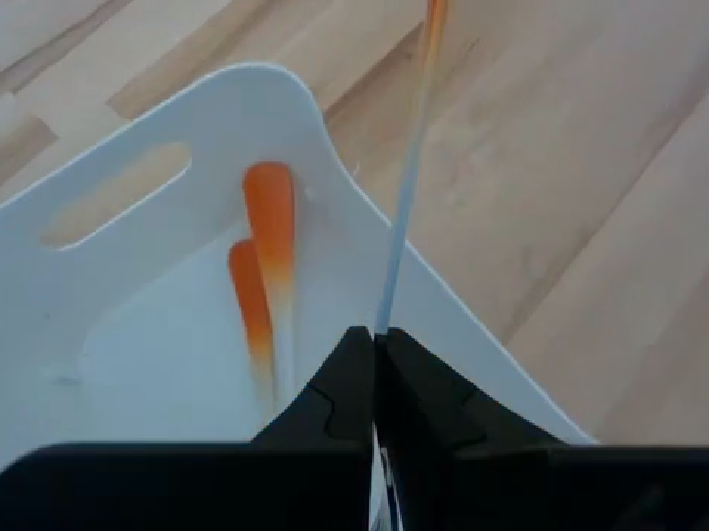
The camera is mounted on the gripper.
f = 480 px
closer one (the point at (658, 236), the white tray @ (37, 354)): white tray @ (37, 354)
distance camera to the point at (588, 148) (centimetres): 24
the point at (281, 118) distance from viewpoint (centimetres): 17
